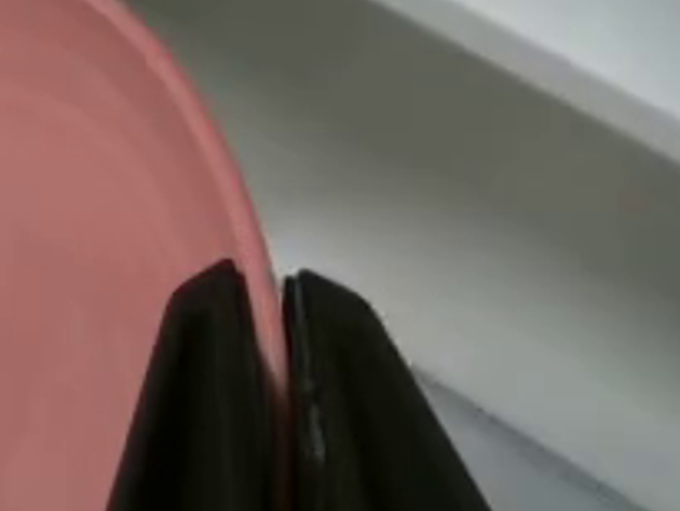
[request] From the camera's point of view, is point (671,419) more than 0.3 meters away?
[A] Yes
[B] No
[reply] [A] Yes
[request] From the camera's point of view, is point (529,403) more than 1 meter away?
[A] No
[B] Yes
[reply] [A] No
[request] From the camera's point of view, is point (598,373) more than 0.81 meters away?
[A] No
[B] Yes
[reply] [A] No
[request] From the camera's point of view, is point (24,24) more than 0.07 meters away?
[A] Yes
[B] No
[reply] [A] Yes
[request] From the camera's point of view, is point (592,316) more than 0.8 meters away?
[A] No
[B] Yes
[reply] [A] No
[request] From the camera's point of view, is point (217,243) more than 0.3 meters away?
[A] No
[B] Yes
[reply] [A] No
